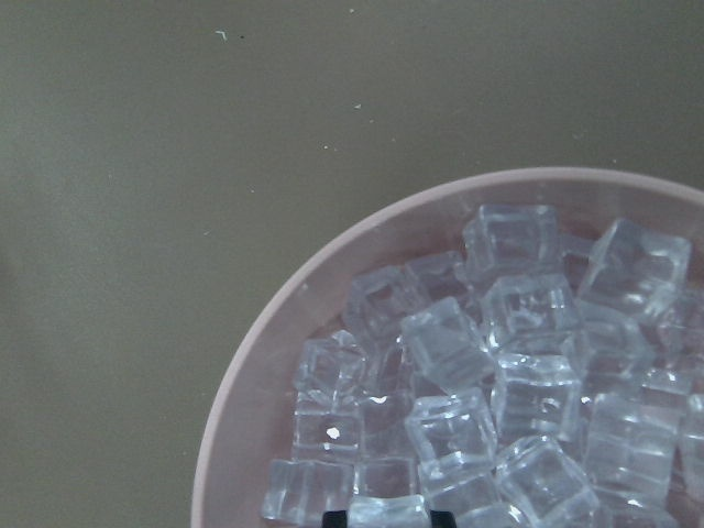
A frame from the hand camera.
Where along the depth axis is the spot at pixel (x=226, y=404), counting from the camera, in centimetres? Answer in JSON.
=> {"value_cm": 15.3}
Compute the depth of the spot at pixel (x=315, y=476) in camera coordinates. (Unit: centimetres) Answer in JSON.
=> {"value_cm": 18.0}
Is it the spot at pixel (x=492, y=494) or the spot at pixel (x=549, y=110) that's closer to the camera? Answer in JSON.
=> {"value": "spot at pixel (x=492, y=494)"}
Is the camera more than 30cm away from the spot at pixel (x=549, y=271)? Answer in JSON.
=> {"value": false}
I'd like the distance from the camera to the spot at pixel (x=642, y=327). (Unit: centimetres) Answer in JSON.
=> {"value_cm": 15.9}
